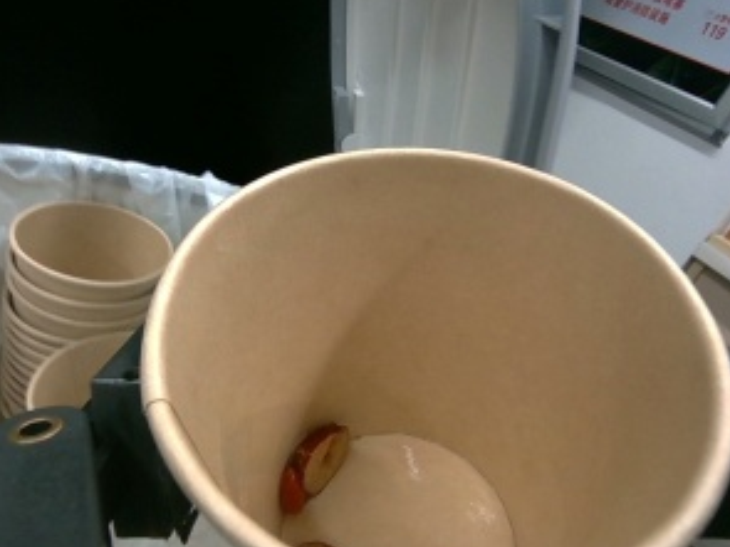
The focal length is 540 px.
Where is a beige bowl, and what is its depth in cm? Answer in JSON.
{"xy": [409, 293], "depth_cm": 12.7}
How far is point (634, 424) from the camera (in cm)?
8.2
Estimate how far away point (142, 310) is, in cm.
26.3
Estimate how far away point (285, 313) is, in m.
0.109
